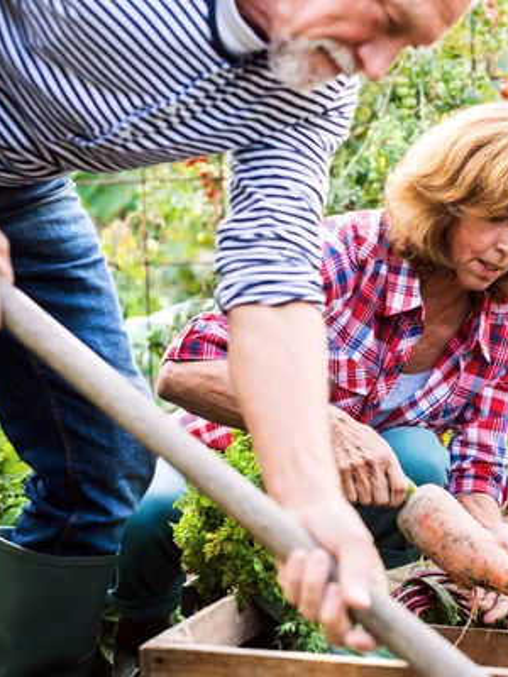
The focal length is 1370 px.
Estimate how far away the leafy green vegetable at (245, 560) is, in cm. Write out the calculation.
Opposite edges: (234, 433), (321, 652)
Real size ≈ 36.4 cm
Apparent size = √((321 - 234)² + (652 - 433)²) = 236 px
Distance from the camera = focal length × real size / apparent size = 1370 × 36.4 / 236 = 211.3 cm
